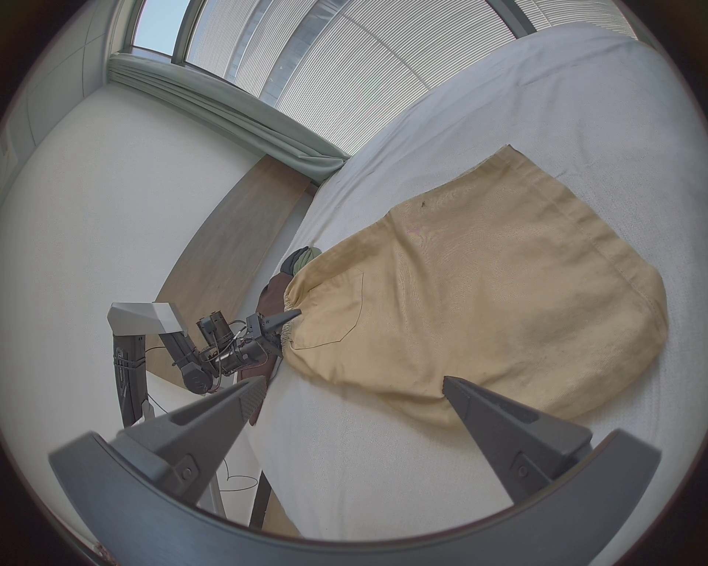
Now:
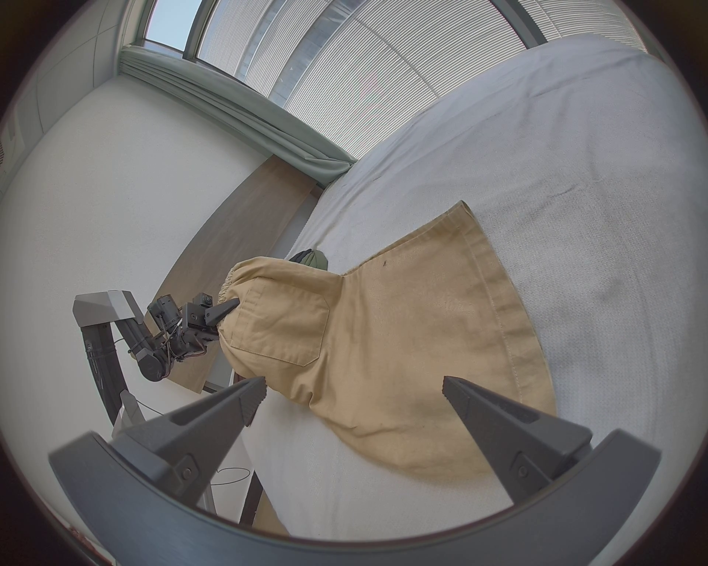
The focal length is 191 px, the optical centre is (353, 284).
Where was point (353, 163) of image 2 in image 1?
[347, 159]
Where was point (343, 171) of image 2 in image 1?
[337, 167]
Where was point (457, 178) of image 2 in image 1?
[451, 167]
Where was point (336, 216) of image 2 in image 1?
[333, 212]
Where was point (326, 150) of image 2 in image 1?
[319, 148]
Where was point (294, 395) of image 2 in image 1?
moved
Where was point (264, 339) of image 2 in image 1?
moved
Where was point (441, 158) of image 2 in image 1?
[435, 148]
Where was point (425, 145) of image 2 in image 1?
[418, 136]
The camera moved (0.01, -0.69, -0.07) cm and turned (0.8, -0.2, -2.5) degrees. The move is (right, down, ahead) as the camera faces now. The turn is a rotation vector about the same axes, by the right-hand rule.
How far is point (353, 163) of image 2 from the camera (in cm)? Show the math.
Match in image 1: (347, 159)
Lens distortion: too large to triangulate
Depth by eye ≈ 114.0 cm
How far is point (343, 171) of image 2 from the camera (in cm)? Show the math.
Match in image 1: (337, 167)
Lens distortion: too large to triangulate
Depth by eye ≈ 113.0 cm
